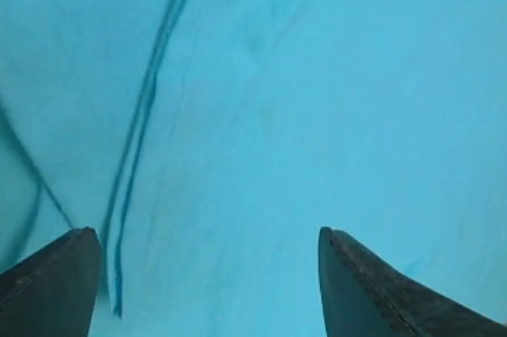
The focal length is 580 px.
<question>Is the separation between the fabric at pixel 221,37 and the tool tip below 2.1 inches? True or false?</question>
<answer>False</answer>
